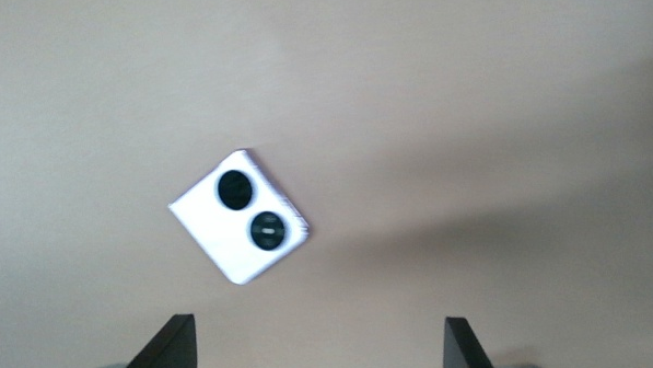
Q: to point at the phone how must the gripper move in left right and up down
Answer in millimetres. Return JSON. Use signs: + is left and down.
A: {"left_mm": 80, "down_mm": -8}
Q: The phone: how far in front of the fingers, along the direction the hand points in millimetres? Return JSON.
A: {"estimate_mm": 175}
